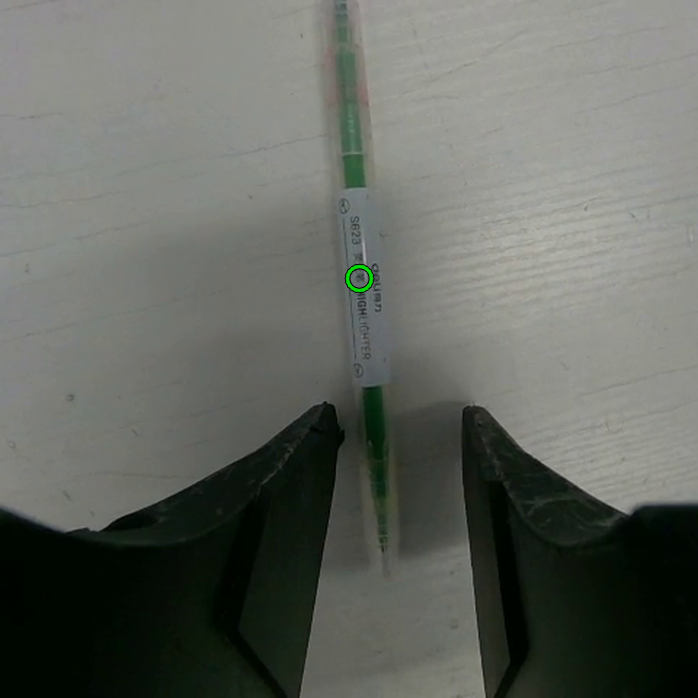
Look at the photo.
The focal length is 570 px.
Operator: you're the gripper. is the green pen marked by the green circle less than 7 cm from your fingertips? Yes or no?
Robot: yes
